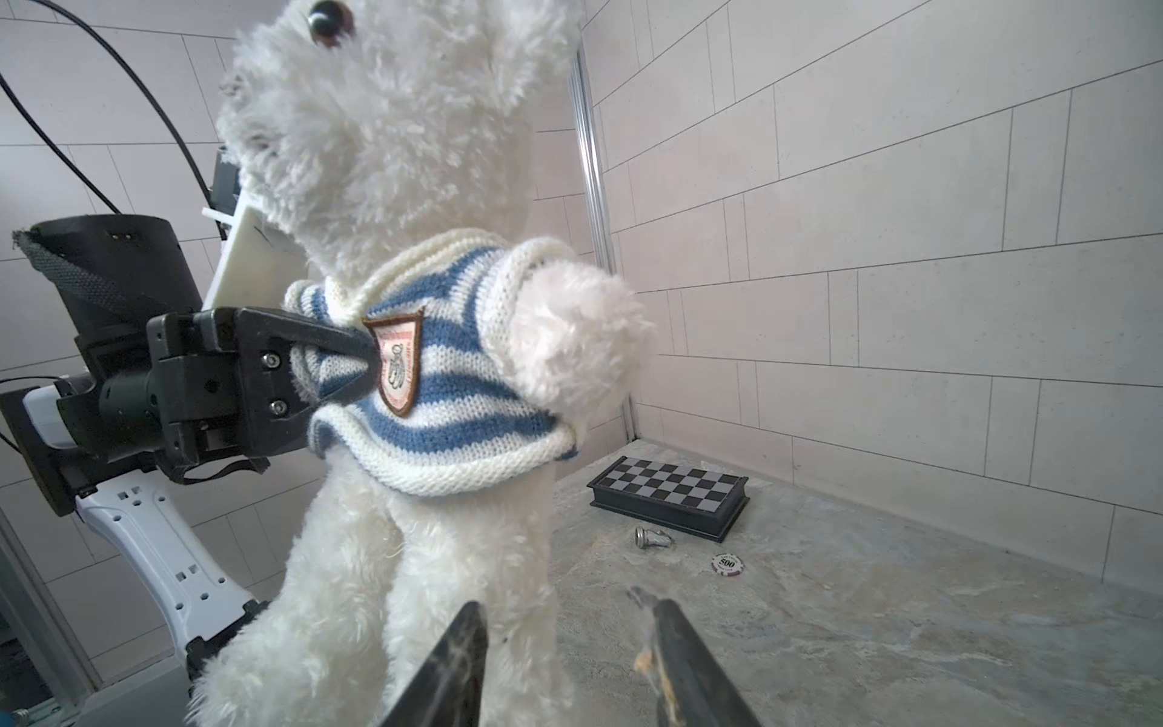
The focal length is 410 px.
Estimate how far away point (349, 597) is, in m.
0.169
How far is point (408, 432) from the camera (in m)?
0.150
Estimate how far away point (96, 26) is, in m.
0.537
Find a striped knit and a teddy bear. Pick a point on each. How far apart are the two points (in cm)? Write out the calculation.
Striped knit: at (470, 437), depth ≈ 14.0 cm
Teddy bear: at (381, 97), depth ≈ 13.6 cm
Difference across the image ≈ 11.1 cm
Depth difference = 14.0 − 13.6 = 0.4 cm
Total distance = √(difference across the image² + depth difference²) = √(11.1² + 0.4²) = 11.1 cm
